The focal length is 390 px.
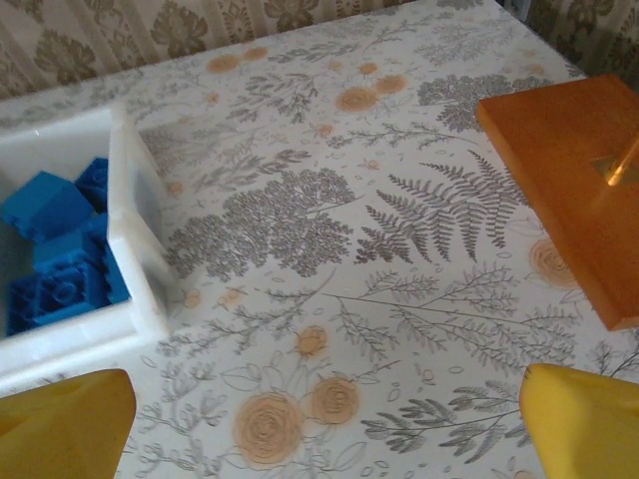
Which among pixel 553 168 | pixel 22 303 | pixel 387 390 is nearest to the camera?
pixel 387 390

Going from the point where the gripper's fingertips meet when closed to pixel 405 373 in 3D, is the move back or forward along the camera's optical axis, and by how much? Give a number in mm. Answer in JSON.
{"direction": "forward", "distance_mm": 137}

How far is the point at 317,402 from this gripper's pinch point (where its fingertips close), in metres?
0.147

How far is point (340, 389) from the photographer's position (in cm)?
23.0

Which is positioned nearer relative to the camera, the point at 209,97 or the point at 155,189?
the point at 155,189

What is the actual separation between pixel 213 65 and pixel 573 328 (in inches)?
17.62

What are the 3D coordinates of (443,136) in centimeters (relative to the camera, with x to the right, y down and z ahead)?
(10.7, -9.1, 34.4)

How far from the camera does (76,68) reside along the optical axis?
47.7cm

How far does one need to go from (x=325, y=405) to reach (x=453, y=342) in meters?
0.086

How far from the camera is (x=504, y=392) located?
21.7cm

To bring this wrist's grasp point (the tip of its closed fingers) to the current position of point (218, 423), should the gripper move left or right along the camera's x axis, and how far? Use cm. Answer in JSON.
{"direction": "left", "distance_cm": 6.2}

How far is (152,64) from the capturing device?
49.2 centimetres

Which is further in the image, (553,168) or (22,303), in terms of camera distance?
(553,168)

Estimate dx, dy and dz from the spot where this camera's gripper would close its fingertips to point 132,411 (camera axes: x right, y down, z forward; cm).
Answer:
(-4.8, 0.7, 0.1)

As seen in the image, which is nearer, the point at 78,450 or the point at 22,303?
the point at 78,450

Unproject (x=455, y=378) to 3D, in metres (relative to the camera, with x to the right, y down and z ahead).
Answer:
(0.077, 0.081, 0.225)

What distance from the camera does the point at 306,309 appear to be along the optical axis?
26.3 centimetres

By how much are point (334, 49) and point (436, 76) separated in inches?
5.00

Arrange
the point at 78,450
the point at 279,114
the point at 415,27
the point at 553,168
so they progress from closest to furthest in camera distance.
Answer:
the point at 78,450 < the point at 553,168 < the point at 279,114 < the point at 415,27

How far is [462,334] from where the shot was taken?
0.786ft

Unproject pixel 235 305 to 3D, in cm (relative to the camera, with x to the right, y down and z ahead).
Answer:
(-6.1, 4.6, 27.0)

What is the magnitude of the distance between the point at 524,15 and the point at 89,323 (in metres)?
0.598

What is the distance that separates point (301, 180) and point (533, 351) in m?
0.213

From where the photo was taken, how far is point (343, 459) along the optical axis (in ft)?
0.683

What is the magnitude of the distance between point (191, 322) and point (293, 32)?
0.387 metres

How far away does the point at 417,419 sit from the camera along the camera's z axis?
21.5 cm

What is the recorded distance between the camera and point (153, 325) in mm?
226
